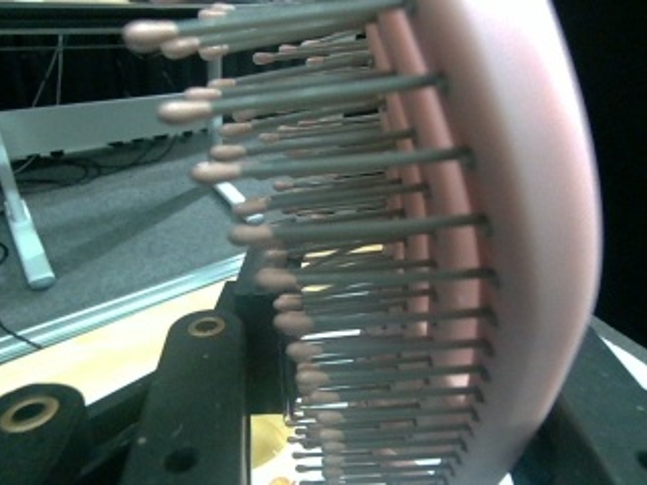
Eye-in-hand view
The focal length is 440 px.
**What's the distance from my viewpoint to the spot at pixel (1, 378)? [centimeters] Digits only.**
39.5

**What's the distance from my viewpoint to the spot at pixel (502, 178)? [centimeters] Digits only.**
4.7

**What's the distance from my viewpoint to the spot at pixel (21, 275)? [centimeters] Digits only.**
132.0

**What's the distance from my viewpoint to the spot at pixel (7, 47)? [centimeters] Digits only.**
137.7

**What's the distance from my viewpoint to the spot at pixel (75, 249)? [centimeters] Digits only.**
144.9

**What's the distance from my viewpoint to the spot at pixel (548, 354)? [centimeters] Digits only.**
5.6

